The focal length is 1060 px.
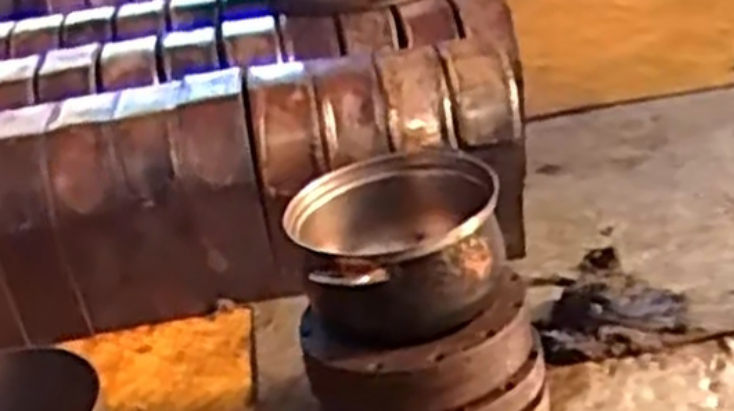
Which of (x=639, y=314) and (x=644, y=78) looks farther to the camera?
(x=644, y=78)

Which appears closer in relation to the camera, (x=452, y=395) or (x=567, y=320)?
(x=452, y=395)

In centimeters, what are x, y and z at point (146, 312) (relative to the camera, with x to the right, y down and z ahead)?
(-30.4, 14.7, 146.3)

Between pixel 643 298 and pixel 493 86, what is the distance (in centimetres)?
36.0

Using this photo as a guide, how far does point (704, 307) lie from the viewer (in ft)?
4.28

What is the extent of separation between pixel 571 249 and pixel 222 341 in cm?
50.7

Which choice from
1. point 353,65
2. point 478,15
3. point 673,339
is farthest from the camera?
point 478,15

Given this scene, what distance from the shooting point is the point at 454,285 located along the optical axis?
1011 millimetres

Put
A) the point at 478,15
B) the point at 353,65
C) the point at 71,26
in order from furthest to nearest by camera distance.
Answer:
the point at 71,26, the point at 478,15, the point at 353,65

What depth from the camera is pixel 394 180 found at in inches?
46.05

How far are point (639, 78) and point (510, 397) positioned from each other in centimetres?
129.8

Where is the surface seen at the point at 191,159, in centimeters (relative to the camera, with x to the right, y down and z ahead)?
(-23.4, -6.1, 143.0)

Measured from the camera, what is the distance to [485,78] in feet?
4.73

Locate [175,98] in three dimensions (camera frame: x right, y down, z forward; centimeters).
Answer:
(-27.5, -15.3, 153.8)

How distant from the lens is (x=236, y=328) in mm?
1415

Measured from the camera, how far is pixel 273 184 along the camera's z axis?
4.611ft

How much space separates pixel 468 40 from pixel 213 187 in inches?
18.75

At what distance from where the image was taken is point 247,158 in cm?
141.7

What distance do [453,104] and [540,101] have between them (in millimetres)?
741

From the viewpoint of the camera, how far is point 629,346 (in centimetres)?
118.9

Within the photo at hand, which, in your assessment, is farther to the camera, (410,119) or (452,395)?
(410,119)

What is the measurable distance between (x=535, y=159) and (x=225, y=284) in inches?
23.95

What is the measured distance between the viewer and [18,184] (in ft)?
4.62
